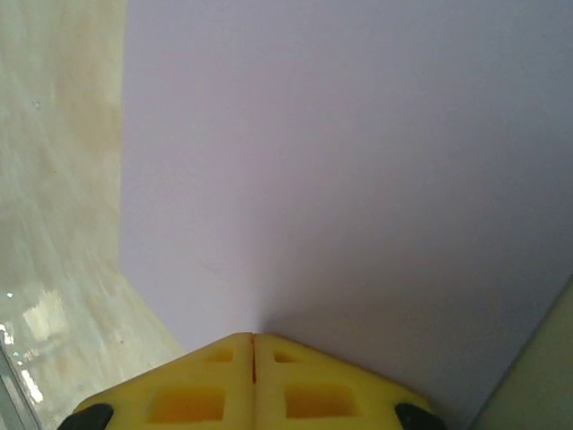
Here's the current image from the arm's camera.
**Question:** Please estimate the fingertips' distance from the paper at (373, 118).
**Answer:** ~56 millimeters

